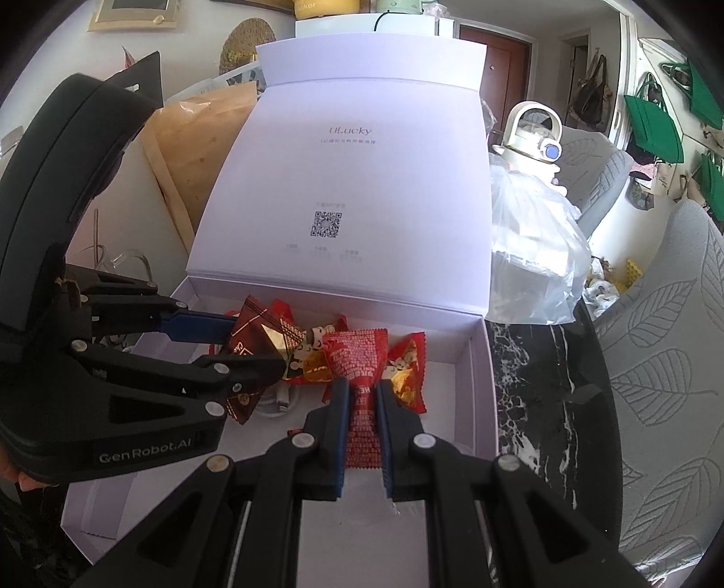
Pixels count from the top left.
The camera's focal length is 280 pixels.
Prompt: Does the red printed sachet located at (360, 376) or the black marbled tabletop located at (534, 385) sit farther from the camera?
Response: The black marbled tabletop

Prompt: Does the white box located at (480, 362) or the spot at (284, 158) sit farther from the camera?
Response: The spot at (284, 158)

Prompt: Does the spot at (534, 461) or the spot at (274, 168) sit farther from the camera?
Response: The spot at (274, 168)

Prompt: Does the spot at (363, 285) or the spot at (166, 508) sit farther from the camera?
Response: The spot at (363, 285)

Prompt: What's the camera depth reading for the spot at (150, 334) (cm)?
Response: 15.4 cm

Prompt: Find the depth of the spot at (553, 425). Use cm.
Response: 16.4 cm

